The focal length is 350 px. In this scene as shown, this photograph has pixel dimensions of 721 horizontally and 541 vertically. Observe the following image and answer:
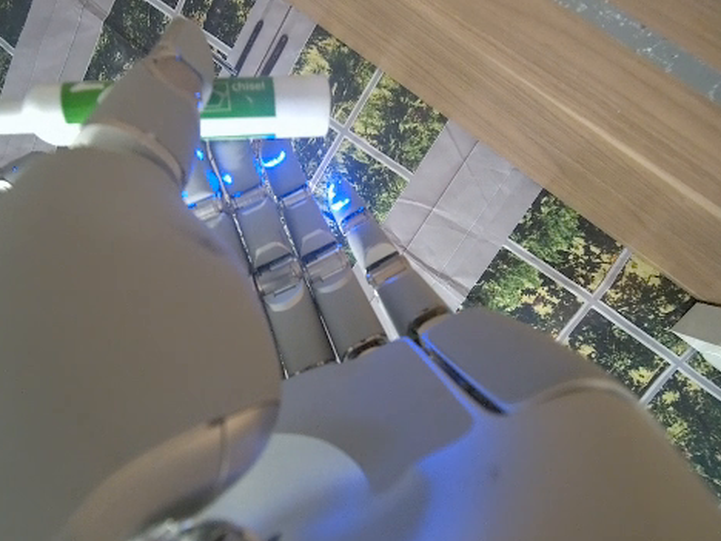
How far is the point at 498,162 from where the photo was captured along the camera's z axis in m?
0.51

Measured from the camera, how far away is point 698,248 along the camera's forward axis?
403 mm

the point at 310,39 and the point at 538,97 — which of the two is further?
the point at 310,39

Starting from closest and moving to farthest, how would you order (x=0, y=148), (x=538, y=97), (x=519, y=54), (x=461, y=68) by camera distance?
(x=519, y=54), (x=538, y=97), (x=461, y=68), (x=0, y=148)

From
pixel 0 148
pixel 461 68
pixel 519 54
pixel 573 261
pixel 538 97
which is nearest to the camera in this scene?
pixel 519 54

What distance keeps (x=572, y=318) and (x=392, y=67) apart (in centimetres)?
39.0

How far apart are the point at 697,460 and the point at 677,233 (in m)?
0.30

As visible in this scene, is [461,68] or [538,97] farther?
[461,68]

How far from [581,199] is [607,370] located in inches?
8.36

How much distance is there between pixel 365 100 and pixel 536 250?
11.96 inches

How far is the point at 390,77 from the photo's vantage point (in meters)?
0.51

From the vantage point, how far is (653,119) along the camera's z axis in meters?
0.29

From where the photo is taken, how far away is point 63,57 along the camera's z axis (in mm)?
545

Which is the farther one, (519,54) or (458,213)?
(458,213)

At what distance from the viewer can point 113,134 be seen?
0.07 metres

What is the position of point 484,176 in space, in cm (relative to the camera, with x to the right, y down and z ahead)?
(16.4, -11.8, 51.2)

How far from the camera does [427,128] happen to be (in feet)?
1.68

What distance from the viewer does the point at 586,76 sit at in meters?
0.29

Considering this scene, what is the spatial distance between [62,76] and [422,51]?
62.7 centimetres

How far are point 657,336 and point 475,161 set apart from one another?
30.7 centimetres

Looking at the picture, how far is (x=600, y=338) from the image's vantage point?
1.677 feet

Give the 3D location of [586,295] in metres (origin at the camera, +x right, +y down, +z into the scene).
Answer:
(0.289, 0.031, 0.510)

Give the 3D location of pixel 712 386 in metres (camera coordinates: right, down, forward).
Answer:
(0.431, 0.134, 0.511)
